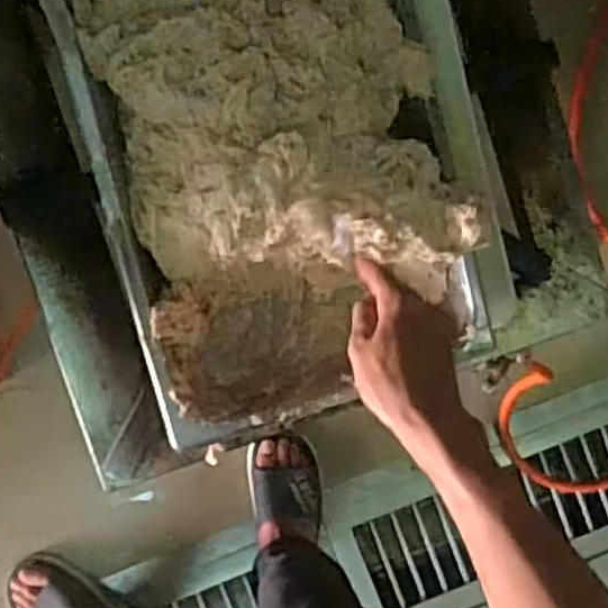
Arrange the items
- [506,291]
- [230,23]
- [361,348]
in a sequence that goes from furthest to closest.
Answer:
[506,291] > [230,23] > [361,348]

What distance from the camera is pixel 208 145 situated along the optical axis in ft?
2.313

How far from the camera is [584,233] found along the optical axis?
928 mm

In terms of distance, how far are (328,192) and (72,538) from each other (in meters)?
0.960

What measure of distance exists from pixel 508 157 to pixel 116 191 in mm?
486

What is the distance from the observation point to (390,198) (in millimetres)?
732

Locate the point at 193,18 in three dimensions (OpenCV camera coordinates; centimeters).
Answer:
(-9.3, -24.4, 70.2)

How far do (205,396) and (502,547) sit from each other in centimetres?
41.4

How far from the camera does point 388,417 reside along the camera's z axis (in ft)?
1.777

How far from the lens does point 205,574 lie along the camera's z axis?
4.848 feet

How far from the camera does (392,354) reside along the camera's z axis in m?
0.558

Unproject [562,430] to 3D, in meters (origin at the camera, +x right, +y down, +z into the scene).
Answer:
(0.487, 0.239, 1.505)

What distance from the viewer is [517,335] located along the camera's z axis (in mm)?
949

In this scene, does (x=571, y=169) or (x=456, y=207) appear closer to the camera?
(x=456, y=207)

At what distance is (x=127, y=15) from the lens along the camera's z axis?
2.443ft

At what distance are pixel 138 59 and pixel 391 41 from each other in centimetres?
24.3

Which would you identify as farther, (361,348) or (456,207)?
(456,207)

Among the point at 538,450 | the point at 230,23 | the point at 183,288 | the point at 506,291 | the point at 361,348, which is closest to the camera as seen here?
the point at 361,348

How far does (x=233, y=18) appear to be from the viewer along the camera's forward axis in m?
0.708

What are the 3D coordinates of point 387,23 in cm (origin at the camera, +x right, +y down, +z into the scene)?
(8.1, -27.2, 78.4)

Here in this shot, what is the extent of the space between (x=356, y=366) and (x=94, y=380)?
413mm

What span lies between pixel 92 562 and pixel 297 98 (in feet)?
3.327
